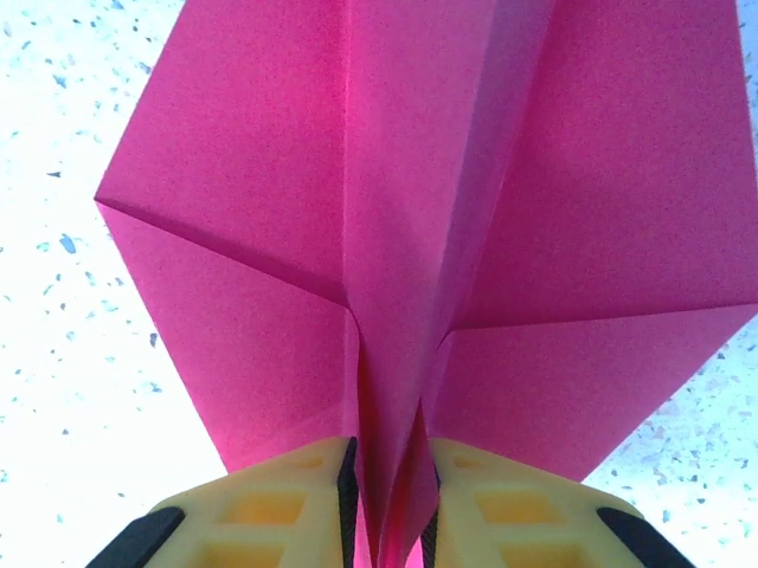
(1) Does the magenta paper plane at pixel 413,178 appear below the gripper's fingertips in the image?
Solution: No.
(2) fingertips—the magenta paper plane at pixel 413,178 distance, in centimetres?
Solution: Around 5.6 cm to the magenta paper plane at pixel 413,178.
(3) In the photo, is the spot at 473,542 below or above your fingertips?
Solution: The spot at 473,542 appears below the fingertips in the photo.
